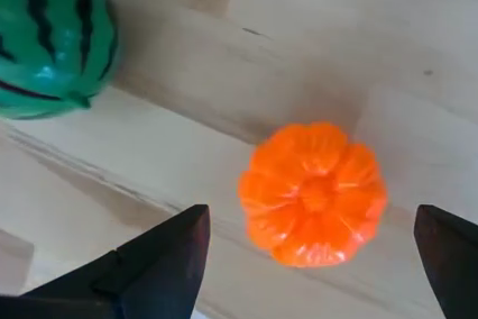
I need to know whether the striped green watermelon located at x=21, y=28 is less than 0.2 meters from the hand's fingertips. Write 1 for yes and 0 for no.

1

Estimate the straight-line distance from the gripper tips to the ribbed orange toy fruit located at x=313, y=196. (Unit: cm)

1.7 centimeters

